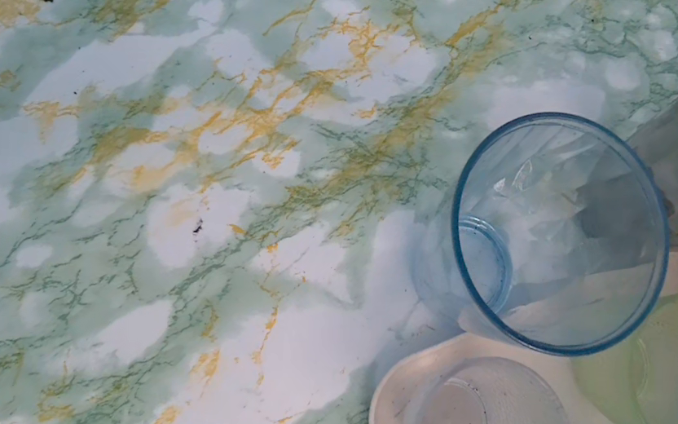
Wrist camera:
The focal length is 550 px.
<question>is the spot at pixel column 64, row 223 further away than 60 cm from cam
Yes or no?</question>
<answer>No</answer>
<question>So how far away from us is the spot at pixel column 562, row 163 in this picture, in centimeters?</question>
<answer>It's about 22 cm away.</answer>
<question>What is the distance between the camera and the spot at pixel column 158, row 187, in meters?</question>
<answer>It's roughly 0.32 m from the lens.</answer>
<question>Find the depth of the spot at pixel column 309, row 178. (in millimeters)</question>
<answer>Roughly 331 mm.</answer>
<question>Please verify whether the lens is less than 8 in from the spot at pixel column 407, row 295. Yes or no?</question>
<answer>No</answer>
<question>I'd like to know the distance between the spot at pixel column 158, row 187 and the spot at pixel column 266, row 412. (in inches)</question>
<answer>5 in or so.</answer>
